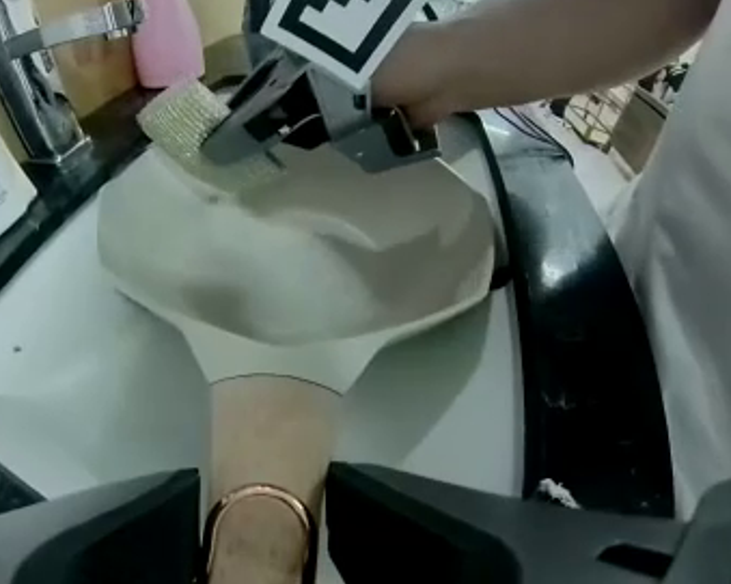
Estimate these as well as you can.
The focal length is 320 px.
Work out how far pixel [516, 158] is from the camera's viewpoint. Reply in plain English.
The range from the camera to pixel [516, 158] is 30 cm.
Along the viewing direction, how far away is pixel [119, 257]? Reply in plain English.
The estimated depth of pixel [119, 257] from the camera is 17 cm.
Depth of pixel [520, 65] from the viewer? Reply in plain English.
The camera is separated from pixel [520, 65] by 19 cm.
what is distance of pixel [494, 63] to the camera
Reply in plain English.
The distance between the lens and pixel [494, 63] is 19 cm.
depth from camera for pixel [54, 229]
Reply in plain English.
Seen from the camera, pixel [54, 229] lies at a depth of 16 cm.
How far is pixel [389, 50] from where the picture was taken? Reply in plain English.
From where the picture was taken, pixel [389, 50] is about 16 cm away.
